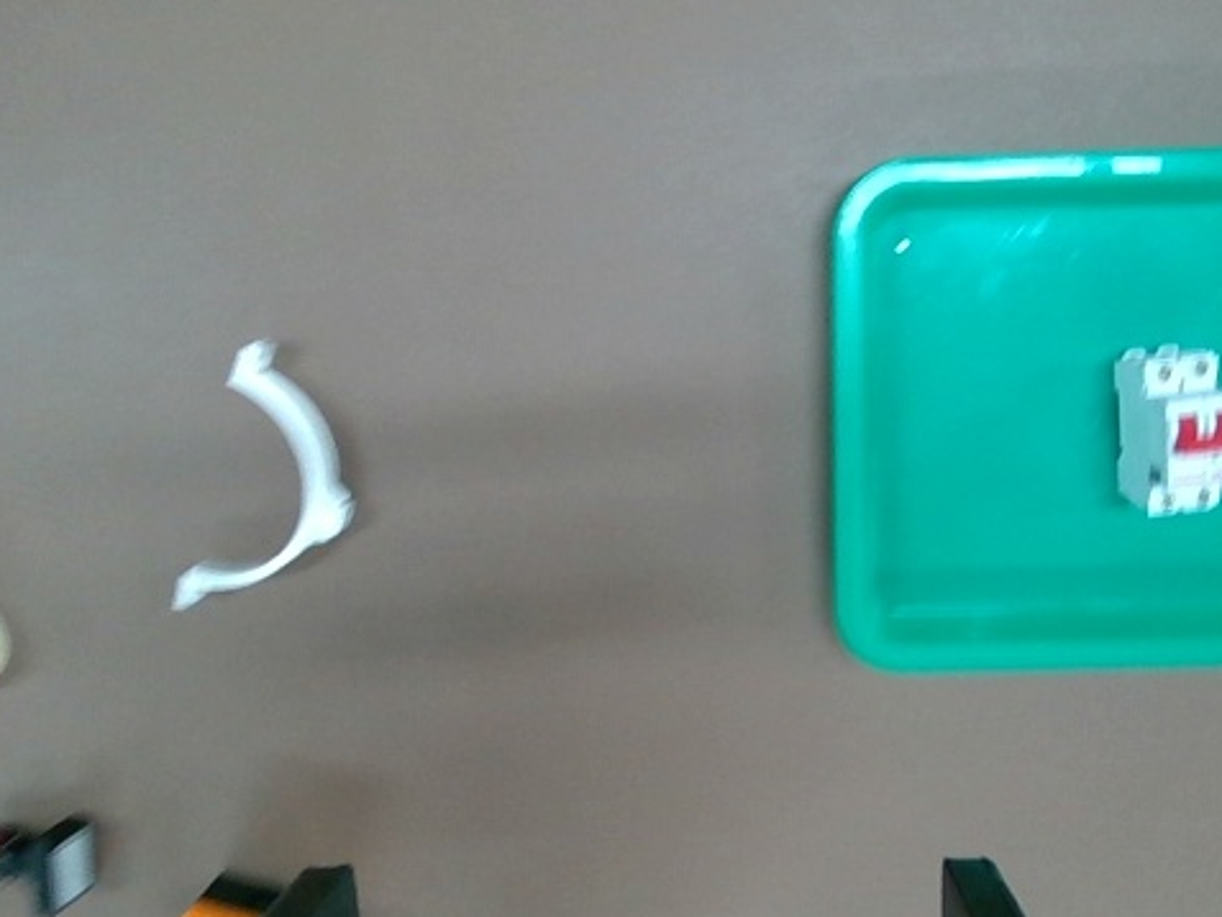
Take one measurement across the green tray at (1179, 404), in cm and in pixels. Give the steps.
Real span ≈ 26.4 cm
Edge pixels: (1174, 152), (1185, 664)
Apparent span = √((1185 − 1174)² + (664 − 152)²) = 512 px
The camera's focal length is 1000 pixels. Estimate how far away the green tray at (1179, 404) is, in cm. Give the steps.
Depth = focal length × real span / apparent span = 1000 × 26.4 / 512 = 51.6 cm
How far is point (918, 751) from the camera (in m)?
0.576
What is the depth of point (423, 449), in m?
0.539
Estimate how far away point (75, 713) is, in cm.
58.3
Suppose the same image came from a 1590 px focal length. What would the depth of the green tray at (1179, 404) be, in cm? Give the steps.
Depth = focal length × real span / apparent span = 1590 × 26.4 / 512 = 82.0 cm
